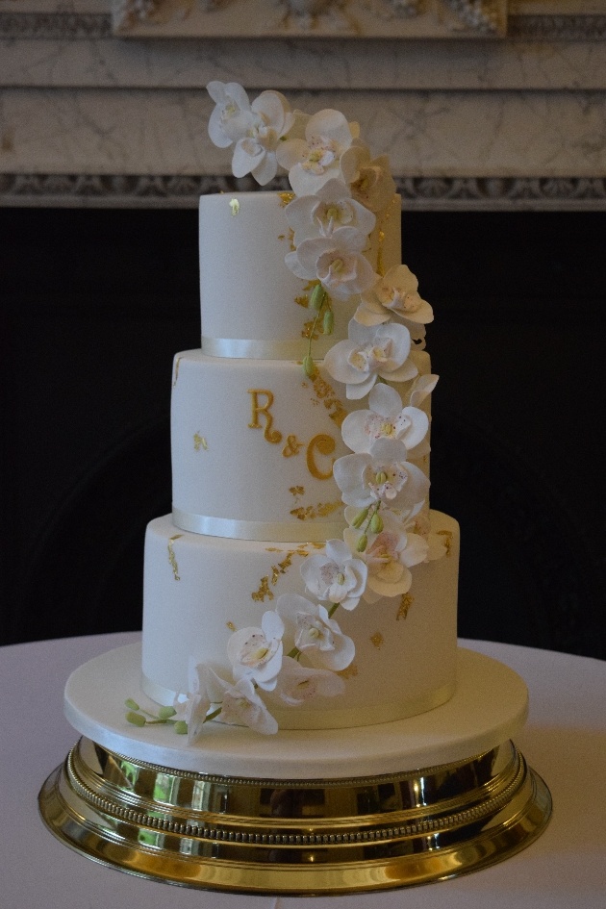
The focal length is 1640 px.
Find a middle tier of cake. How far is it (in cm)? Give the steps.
Pixel: (260, 448)
Endpoints: (171, 439), (427, 466)
Size in pixels = √((427 − 171)² + (466 − 439)²) = 257 px
Real size ≈ 20.2 cm
Distance from the camera = focal length × real size ÷ size in pixels = 1640 × 20.2 ÷ 257 = 128.9 cm
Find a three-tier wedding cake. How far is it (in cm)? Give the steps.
Pixel: (300, 572)
Endpoints: (294, 890), (306, 116)
Size in pixels = √((306 − 294)² + (890 − 116)²) = 774 px
Real size ≈ 59.6 cm
Distance from the camera = focal length × real size ÷ size in pixels = 1640 × 59.6 ÷ 774 = 126.3 cm
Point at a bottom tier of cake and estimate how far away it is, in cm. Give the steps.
Pixel: (255, 587)
Endpoints: (145, 595), (454, 653)
Size in pixels = √((454 − 145)² + (653 − 595)²) = 314 px
Real size ≈ 24.7 cm
Distance from the camera = focal length × real size ÷ size in pixels = 1640 × 24.7 ÷ 314 = 129.0 cm
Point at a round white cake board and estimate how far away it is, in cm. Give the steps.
Pixel: (303, 751)
Endpoints: (68, 720), (518, 728)
Size in pixels = √((518 − 68)² + (728 − 720)²) = 450 px
Real size ≈ 34.2 cm
Distance from the camera = focal length × real size ÷ size in pixels = 1640 × 34.2 ÷ 450 = 124.6 cm
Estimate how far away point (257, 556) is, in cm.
126.5
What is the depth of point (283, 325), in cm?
129.7
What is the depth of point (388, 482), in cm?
122.0
